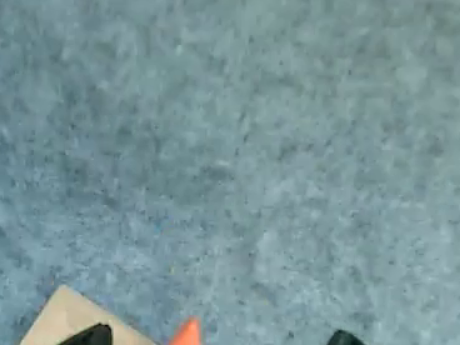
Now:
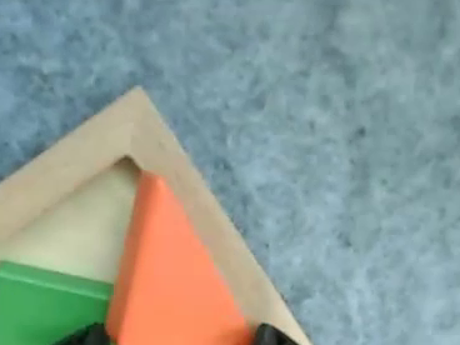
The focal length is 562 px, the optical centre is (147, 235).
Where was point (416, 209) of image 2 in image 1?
out of view
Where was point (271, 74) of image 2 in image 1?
[216, 306]
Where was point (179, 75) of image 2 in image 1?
[152, 318]
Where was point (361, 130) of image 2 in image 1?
[290, 333]
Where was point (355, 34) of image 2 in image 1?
[267, 270]
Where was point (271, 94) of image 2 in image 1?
[219, 319]
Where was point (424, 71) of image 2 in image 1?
[322, 286]
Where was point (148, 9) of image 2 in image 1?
[123, 279]
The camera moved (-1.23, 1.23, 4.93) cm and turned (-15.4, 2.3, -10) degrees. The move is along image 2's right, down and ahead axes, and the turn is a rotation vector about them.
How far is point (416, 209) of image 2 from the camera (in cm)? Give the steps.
Match in image 1: out of view, so can't triangulate
Depth by eye ≈ 12.5 cm
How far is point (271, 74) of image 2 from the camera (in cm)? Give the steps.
Match in image 1: (216, 306)
Lens distortion: small
With the camera's turn undone = (216, 306) rotated by (15.4, -2.3, 10) degrees = (193, 164)
Shift in y = 164 − 74 = 90 px
Pixels from centre = 164 − 235 = -71 px
Depth = (focal length × move down − pixels from centre × move ahead) ÷ shift = (562 × 1.23 − (-71) × 4.93) ÷ 90 = (691.26 − (-350.03)) ÷ 90 = 1041.29 ÷ 90 = 11.6 cm
